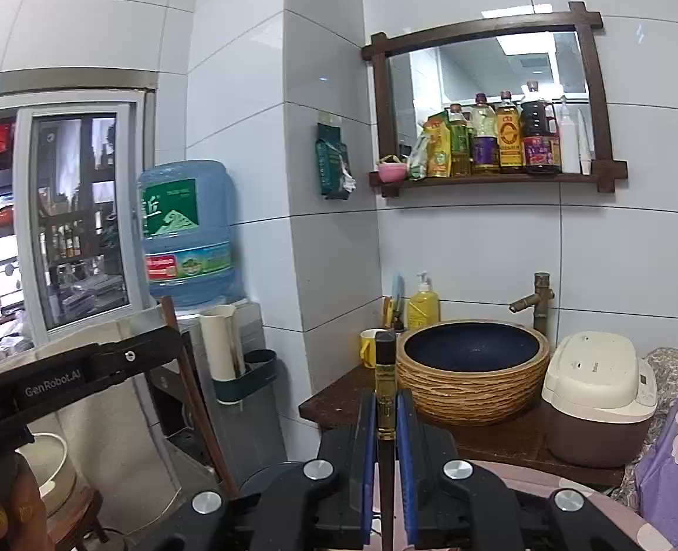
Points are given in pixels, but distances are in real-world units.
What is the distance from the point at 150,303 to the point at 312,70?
34.61 inches

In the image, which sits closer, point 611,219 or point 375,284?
point 611,219

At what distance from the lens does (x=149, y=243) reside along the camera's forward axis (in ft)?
2.842

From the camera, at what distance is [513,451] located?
58.8cm

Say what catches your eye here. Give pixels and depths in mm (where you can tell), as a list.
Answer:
- pink dotted tabletop (632, 522): 315 mm
- darker chopstick (385, 375)

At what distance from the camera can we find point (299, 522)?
60mm

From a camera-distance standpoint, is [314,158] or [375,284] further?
[375,284]

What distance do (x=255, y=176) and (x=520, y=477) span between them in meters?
0.938

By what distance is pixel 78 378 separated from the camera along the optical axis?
105 millimetres

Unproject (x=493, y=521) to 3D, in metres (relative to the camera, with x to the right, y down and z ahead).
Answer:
(0.030, 0.049, 0.055)

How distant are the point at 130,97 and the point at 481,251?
124.5 cm

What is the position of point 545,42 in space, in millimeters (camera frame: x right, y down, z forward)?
(565, -707, 767)

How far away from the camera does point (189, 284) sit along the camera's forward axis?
35.00 inches

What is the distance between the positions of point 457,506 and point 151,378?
44.47 inches

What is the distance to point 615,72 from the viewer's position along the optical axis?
2.161 feet

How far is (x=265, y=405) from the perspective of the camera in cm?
103.7

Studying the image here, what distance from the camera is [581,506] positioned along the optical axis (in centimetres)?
5.3

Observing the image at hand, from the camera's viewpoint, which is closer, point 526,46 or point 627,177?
point 627,177
